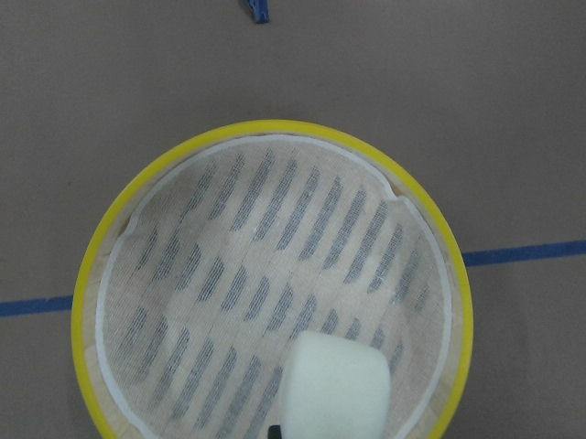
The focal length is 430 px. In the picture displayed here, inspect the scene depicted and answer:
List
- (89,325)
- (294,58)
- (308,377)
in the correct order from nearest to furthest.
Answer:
1. (308,377)
2. (89,325)
3. (294,58)

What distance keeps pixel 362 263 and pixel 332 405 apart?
0.437ft

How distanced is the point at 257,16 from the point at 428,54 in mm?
121

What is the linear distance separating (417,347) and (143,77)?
256 mm

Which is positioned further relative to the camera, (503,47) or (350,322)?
(503,47)

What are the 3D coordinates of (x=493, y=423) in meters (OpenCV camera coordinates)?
(0.139, 0.141, 0.295)

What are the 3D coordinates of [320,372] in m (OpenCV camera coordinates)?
(0.009, 0.053, 0.150)

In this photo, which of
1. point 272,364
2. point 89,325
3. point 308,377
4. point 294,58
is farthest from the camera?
point 294,58

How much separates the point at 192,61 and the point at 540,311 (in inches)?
11.67

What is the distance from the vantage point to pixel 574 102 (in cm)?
29.5

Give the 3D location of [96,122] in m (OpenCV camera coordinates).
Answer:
(-0.136, -0.069, 0.293)

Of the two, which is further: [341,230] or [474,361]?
[474,361]

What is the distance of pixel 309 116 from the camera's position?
29.4cm

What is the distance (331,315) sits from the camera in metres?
0.27

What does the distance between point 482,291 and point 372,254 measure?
89 mm

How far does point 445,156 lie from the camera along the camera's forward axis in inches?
11.57

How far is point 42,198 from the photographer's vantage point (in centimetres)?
29.3

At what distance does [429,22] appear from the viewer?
0.29 meters

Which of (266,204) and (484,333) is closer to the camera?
(266,204)

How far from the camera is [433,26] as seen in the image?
29.4cm

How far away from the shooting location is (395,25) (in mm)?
294

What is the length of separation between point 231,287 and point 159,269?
0.05 meters

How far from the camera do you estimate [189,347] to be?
0.27m
